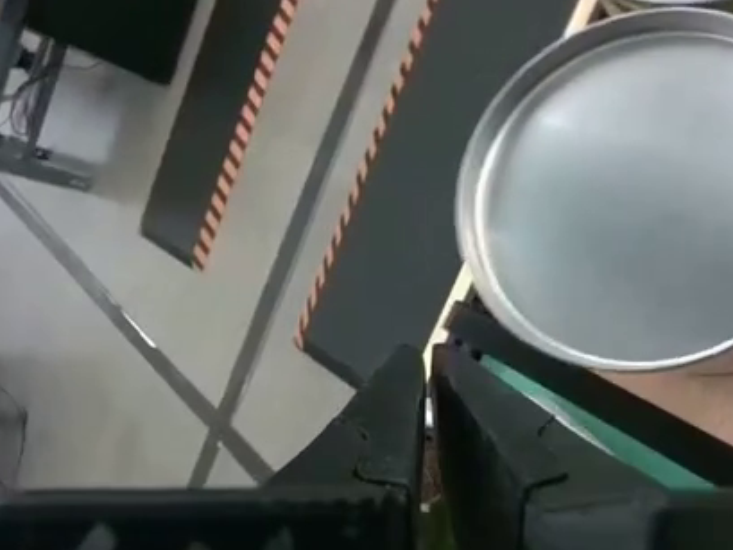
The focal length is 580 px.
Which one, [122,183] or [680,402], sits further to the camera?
[122,183]

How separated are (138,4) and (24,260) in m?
1.57

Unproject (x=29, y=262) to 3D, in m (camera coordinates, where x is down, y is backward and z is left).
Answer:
(-0.064, -2.943, 1.706)

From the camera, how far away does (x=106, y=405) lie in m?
2.31

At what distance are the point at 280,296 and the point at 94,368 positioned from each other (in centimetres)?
114.9

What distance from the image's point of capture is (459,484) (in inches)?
3.23

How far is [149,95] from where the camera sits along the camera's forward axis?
2400 millimetres

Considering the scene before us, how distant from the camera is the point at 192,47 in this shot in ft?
7.34

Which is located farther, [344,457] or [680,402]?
[680,402]

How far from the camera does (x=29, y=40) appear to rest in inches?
96.43

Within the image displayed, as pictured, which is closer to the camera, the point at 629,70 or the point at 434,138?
the point at 629,70

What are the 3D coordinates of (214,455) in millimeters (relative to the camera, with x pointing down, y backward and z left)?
(572, -1848, 482)

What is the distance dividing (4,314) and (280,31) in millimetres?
2230

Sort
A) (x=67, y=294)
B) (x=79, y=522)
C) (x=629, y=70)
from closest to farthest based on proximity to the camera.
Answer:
1. (x=79, y=522)
2. (x=629, y=70)
3. (x=67, y=294)

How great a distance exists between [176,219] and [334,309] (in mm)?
898

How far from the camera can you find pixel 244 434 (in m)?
1.76

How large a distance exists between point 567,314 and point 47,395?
9.849ft

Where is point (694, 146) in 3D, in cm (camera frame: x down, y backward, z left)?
(-2.2, -9.9, -5.7)

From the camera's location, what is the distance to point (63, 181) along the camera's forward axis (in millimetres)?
2643

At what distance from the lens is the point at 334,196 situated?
1651 millimetres

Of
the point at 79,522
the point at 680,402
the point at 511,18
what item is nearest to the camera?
the point at 79,522

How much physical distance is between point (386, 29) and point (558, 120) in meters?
1.63

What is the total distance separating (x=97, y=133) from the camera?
2652mm
